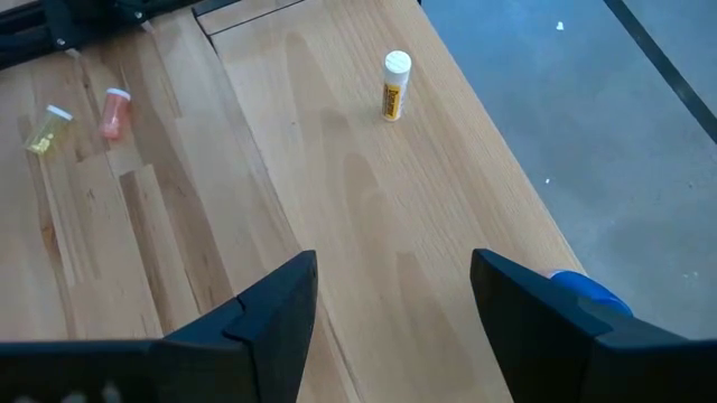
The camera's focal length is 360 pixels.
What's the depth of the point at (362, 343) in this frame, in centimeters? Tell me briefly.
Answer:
26.9 cm from the camera.
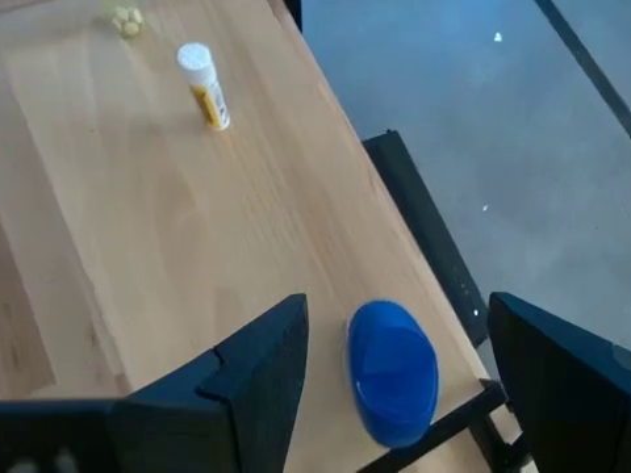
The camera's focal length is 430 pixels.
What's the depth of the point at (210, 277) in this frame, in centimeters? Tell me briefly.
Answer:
28.9 cm from the camera.
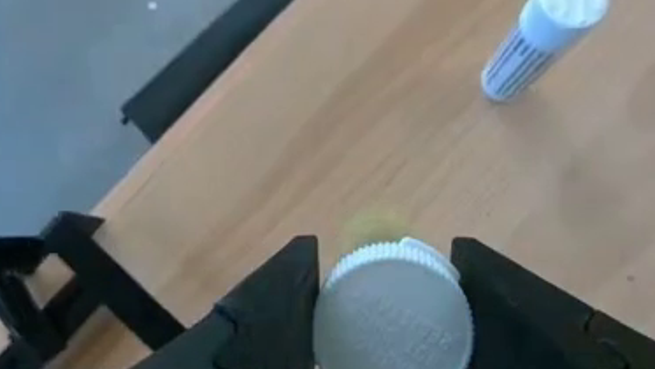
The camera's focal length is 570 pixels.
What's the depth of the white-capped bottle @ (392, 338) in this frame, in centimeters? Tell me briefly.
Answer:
8.9 cm from the camera.
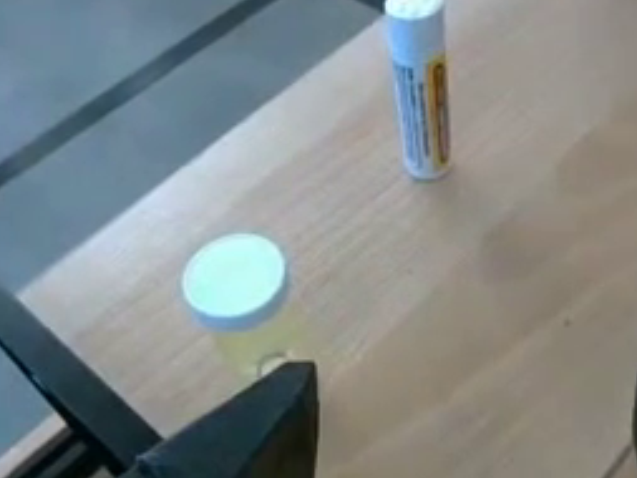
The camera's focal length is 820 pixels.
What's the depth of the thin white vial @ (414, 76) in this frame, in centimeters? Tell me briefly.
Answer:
26.5 cm from the camera.
